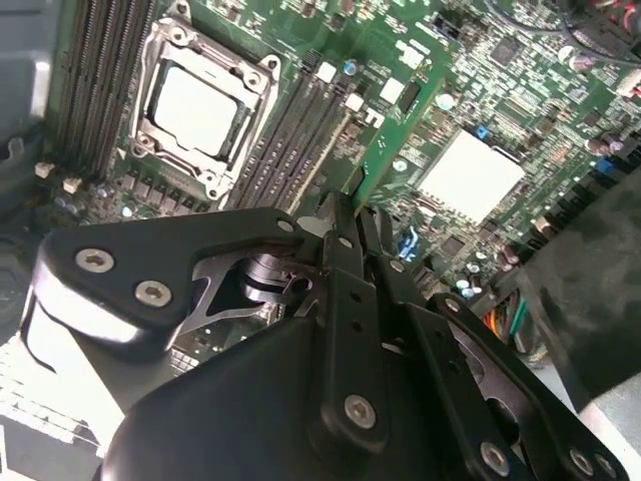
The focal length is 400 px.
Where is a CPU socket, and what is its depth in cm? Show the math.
Location: (205, 100)
Edges: (139, 85), (258, 133)
Apparent span = sqrt((258 - 139)^2 + (133 - 85)^2) = 128 px
Real span: about 7.6 cm
Distance = focal length * real span / apparent span = 400 * 7.6 / 128 = 23.8 cm
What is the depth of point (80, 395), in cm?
7.2
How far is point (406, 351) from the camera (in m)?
0.096
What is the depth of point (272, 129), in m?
0.238
